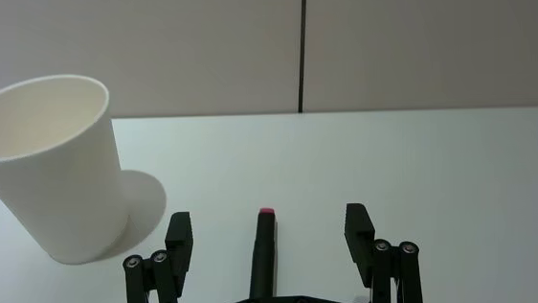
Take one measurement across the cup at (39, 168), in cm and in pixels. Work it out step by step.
Physical size ~ 13.2 cm
Edge pixels: (25, 80), (54, 259)
Size in pixels = sqrt((54 - 25)**2 + (259 - 80)**2) = 181 px
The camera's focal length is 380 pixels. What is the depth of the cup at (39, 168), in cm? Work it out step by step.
Depth = focal length * physical size / size in pixels = 380 * 13.2 / 181 = 27.7 cm
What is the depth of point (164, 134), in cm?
39.5
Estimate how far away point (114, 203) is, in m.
0.27
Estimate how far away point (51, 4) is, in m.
0.35
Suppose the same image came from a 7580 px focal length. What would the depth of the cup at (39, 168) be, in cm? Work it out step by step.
Depth = focal length * physical size / size in pixels = 7580 * 13.2 / 181 = 552.8 cm
